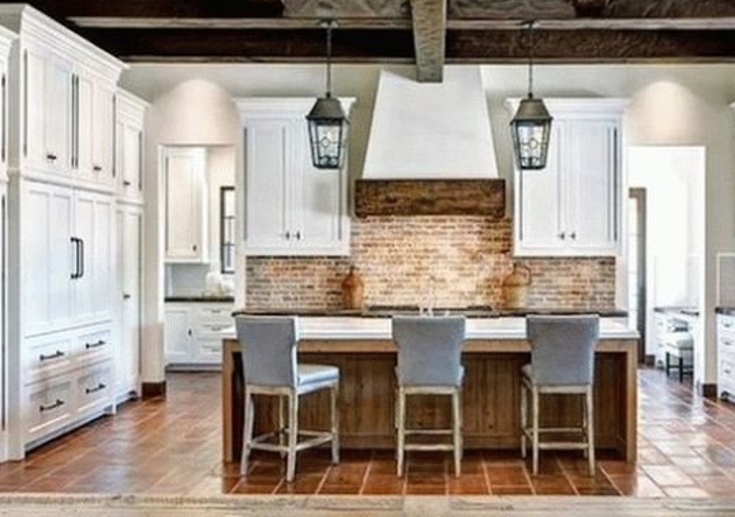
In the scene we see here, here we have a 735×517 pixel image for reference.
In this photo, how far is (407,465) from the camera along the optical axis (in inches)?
213

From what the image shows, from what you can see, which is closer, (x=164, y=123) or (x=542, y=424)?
(x=542, y=424)

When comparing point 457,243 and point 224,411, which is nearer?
point 224,411

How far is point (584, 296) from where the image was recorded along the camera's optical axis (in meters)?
8.22

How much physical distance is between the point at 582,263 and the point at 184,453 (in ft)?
13.8

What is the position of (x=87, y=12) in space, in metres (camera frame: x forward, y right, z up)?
(6.15, -1.95, 1.72)

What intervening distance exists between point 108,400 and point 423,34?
3.95 metres

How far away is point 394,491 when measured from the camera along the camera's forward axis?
15.9ft

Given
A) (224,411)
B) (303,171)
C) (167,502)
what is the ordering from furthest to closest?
1. (303,171)
2. (224,411)
3. (167,502)

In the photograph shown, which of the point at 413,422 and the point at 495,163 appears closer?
the point at 413,422

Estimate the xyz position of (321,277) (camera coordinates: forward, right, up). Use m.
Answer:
(8.45, -0.44, -0.18)

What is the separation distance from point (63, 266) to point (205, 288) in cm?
429

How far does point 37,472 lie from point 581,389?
132 inches

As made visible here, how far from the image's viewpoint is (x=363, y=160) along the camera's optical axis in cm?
838

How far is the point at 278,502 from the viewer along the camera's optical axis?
1.95m

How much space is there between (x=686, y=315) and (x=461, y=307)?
2608mm

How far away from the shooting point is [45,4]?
616 cm

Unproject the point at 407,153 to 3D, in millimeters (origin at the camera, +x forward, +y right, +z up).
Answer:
(7942, 372, 979)

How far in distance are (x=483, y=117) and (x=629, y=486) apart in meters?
4.05

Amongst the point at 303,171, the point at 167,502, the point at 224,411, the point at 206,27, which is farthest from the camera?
the point at 303,171

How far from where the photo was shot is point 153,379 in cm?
842

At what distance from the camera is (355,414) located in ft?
19.1

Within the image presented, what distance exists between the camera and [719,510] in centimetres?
183
